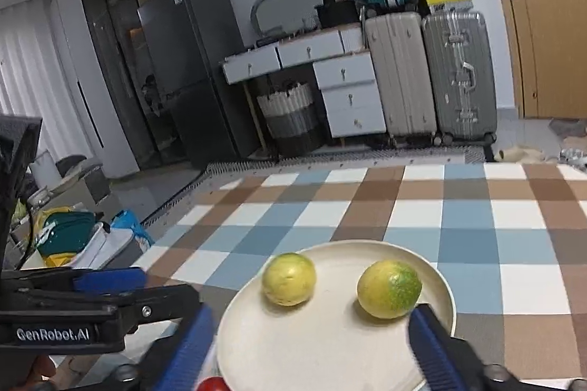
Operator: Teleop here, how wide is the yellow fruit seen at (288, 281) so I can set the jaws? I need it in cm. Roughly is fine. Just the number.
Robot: 5
